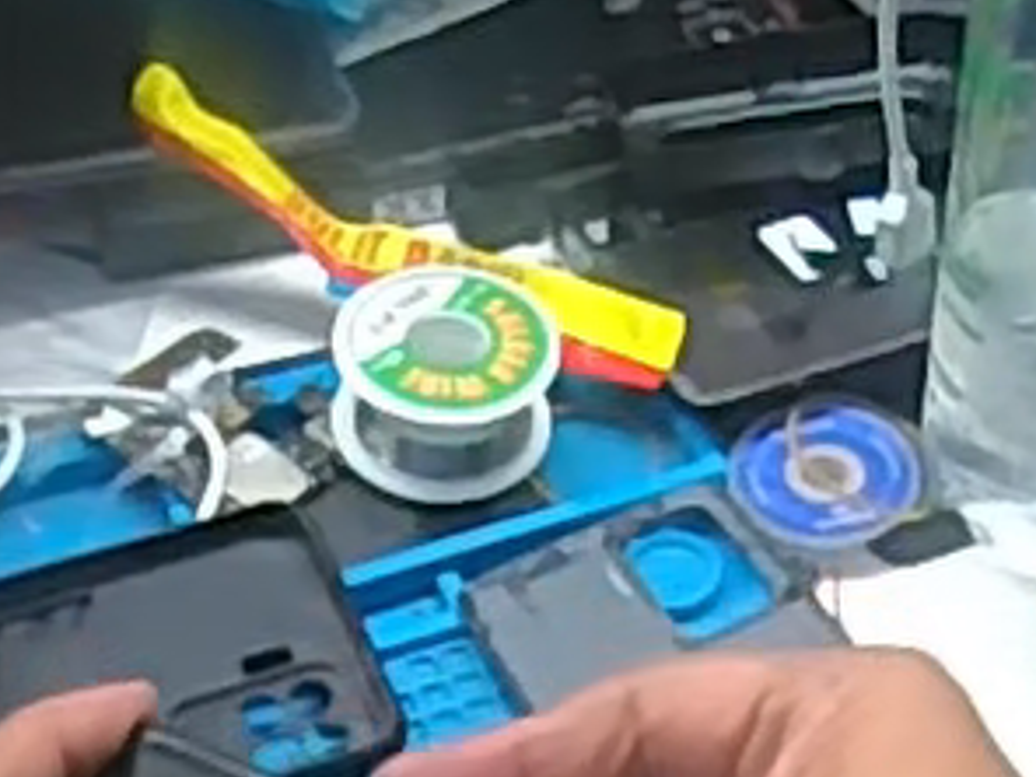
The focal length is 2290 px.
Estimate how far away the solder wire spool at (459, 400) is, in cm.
56.5
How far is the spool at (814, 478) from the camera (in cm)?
55.8
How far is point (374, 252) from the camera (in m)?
0.582
